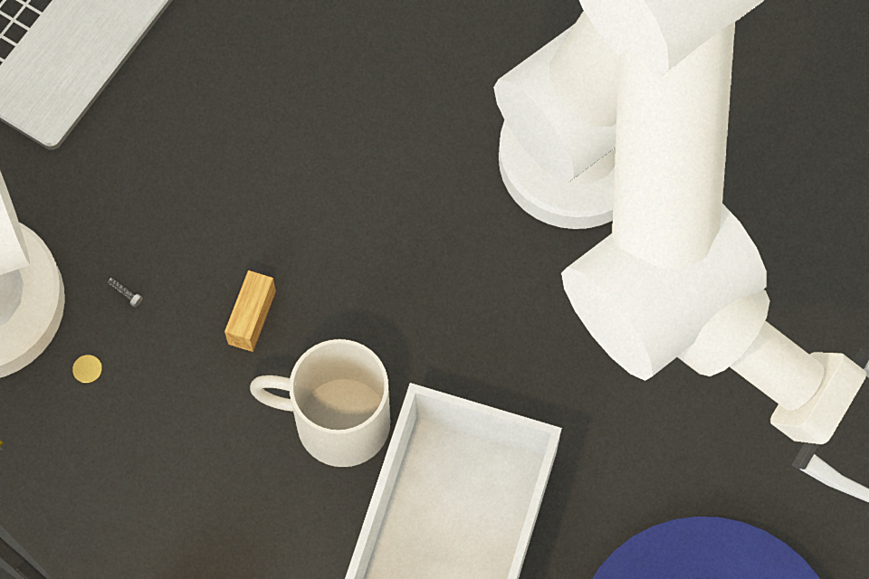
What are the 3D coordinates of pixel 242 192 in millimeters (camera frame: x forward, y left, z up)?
(1801, 171, 86)

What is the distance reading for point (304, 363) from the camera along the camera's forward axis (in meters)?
1.651

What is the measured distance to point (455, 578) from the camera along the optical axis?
5.503 ft

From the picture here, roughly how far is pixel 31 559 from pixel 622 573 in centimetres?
47.8

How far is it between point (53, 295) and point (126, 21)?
0.279m

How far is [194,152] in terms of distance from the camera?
5.951 feet

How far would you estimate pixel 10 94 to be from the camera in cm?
182.0

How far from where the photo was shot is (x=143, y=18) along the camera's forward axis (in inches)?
72.72

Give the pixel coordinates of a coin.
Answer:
(87, 368)

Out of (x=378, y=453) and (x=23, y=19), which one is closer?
(x=378, y=453)

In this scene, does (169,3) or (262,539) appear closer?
(262,539)

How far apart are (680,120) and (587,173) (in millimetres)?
345

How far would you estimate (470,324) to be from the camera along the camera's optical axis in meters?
1.758

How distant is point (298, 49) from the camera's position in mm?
1850

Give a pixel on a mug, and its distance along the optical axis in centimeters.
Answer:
(335, 402), 172.9 centimeters

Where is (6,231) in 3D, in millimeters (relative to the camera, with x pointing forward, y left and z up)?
(1551, 327, 45)

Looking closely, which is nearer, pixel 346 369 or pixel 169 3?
pixel 346 369

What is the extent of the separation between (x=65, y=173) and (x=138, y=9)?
0.553 feet

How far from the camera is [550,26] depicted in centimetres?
185.9
